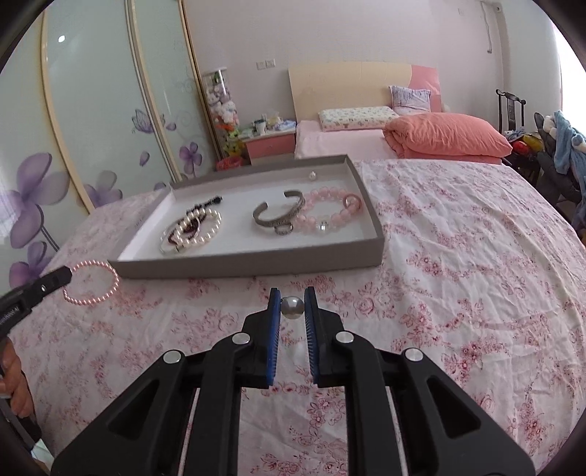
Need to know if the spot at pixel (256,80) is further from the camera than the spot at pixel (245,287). yep
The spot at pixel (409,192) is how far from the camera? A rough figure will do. I'd estimate 279 mm.
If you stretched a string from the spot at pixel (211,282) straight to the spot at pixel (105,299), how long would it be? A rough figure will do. ~169 mm
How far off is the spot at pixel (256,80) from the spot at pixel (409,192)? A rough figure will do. Best guess: 2115 mm.
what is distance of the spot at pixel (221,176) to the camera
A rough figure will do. Maybe 366 mm.
